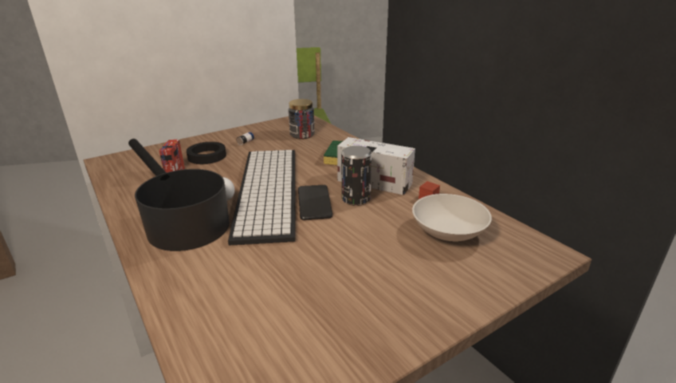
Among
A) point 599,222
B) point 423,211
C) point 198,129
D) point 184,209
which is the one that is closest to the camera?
point 184,209

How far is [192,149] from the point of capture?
4.005 ft

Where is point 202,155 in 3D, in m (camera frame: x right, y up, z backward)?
(-0.364, 0.098, -1.179)

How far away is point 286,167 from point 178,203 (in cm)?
28.5

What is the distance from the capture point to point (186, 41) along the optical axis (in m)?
1.330

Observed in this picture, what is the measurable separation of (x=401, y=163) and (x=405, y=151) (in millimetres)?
40

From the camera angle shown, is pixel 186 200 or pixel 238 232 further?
pixel 186 200

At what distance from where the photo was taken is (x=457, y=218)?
923mm

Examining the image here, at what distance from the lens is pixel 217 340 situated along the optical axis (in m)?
0.645

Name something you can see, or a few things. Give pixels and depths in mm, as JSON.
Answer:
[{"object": "can", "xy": [355, 175], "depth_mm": 943}, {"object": "bowl", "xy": [451, 216], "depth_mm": 928}, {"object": "phone", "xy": [314, 203], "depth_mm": 980}]

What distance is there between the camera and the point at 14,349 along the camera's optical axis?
172.7 cm

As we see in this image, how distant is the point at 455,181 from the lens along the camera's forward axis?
5.089 feet

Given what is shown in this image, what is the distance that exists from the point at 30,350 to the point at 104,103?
1125 mm

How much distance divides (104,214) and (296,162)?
480 mm

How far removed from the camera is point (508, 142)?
1321mm

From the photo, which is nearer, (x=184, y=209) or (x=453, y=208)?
(x=184, y=209)

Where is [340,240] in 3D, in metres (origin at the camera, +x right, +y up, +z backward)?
(0.006, -0.097, -0.866)

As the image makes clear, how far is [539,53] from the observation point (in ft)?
3.815
